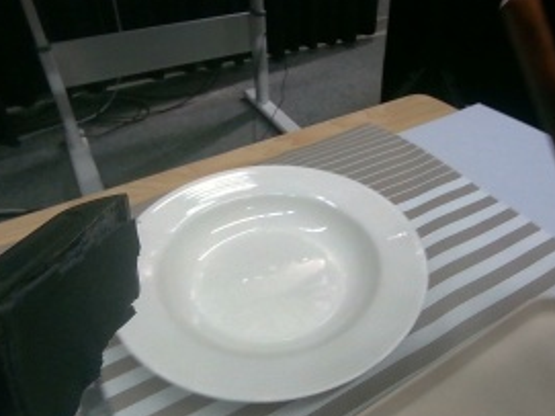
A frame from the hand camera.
greater camera distance (the surface at x=95, y=158, the plate at x=273, y=269): surface at x=95, y=158
greater camera distance (the surface at x=84, y=54, the surface at x=443, y=218): surface at x=84, y=54
camera proximity the surface at x=203, y=87 vs the surface at x=259, y=29: surface at x=259, y=29
the surface at x=78, y=121 z-depth (cm): 184
the surface at x=465, y=261 z-depth (cm): 34
